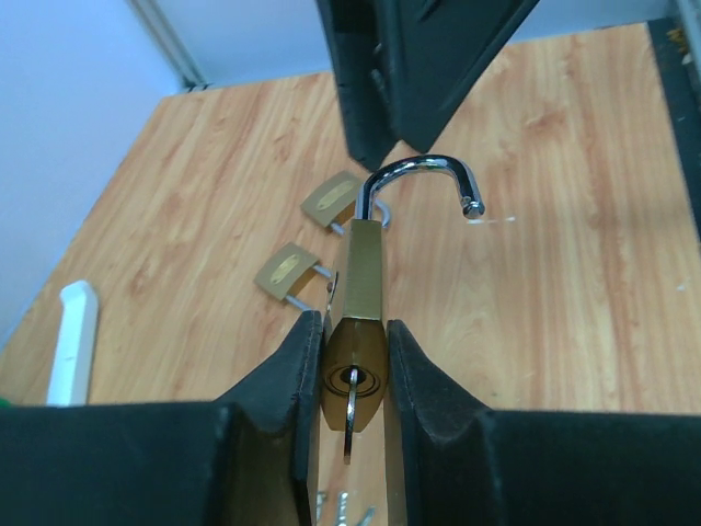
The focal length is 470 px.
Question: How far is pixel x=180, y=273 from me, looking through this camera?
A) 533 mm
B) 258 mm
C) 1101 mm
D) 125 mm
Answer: A)

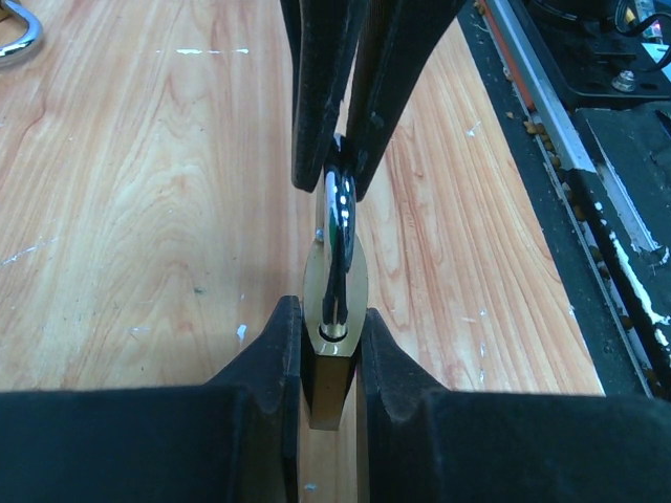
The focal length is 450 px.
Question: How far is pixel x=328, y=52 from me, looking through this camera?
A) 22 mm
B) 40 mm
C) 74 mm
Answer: C)

